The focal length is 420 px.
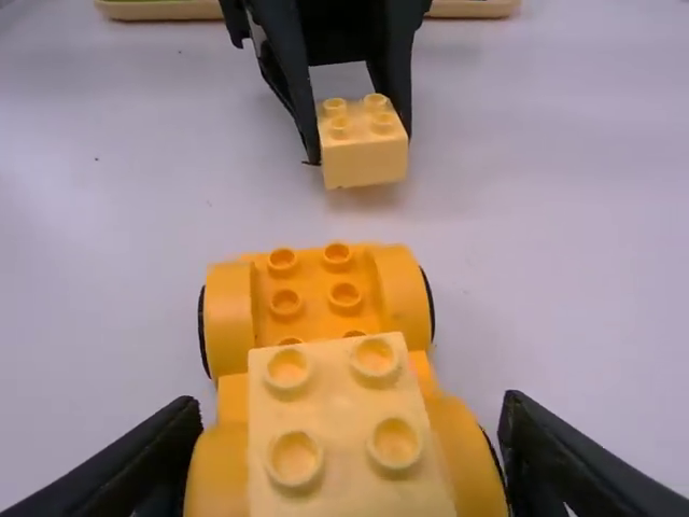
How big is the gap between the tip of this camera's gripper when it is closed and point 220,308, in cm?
4.0

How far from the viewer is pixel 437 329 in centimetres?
13.7

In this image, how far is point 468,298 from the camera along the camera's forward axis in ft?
0.479

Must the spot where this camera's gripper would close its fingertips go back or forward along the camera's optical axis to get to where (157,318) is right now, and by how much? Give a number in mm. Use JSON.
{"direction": "forward", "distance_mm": 45}

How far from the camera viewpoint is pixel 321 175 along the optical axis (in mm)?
199

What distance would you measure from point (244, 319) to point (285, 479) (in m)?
0.047

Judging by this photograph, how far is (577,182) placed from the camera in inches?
7.75

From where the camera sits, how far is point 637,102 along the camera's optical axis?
10.22 inches

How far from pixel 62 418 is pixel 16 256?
80 mm

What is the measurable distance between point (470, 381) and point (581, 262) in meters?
0.073

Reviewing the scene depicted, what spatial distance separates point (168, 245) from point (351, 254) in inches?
3.31

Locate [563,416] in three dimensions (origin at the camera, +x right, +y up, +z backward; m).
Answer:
(0.060, -0.042, -0.116)

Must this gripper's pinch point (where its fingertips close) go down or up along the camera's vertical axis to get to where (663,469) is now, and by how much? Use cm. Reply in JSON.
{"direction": "down", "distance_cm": 1.7}

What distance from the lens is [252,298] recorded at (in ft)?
0.354

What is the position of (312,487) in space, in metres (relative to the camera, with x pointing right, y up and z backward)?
(-0.005, -0.034, -0.063)

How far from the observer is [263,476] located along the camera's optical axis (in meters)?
0.064

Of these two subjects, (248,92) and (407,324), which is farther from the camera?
(248,92)

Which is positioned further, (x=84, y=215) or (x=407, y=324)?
(x=84, y=215)

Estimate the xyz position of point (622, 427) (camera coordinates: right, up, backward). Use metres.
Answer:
(0.076, -0.045, -0.114)

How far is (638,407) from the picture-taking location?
118mm

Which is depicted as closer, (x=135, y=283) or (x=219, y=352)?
(x=219, y=352)

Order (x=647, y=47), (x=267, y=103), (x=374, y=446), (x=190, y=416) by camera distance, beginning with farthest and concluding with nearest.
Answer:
(x=647, y=47) > (x=267, y=103) > (x=190, y=416) > (x=374, y=446)

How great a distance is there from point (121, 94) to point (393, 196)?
7.73 inches

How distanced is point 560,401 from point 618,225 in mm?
94

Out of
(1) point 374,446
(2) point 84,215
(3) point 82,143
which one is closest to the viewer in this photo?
(1) point 374,446

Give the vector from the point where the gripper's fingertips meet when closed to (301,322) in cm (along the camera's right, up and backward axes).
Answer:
(-1.2, 2.0, -1.5)

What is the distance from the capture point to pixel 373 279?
11.5 centimetres
